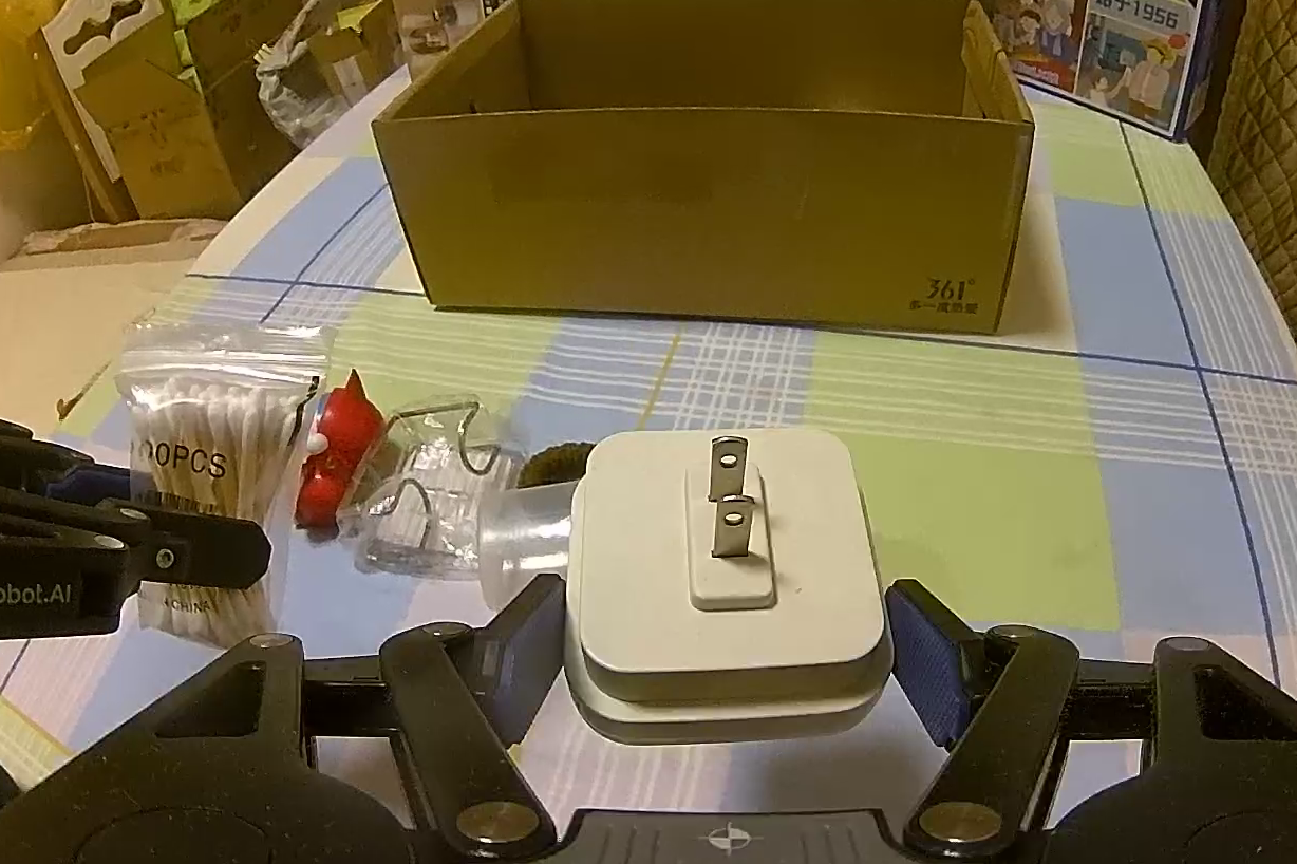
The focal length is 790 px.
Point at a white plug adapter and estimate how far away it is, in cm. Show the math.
Pixel: (732, 616)
Edge pixels: (567, 589), (879, 582)
Apparent size = √((879 − 567)² + (589 − 582)²) = 312 px
Real size ≈ 5.1 cm
Depth = focal length × real size / apparent size = 790 × 5.1 / 312 = 12.9 cm
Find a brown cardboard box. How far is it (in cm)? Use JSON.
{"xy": [803, 153], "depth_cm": 34.9}
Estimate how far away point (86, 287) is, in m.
1.03
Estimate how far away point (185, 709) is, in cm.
6.7
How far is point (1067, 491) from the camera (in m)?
0.34
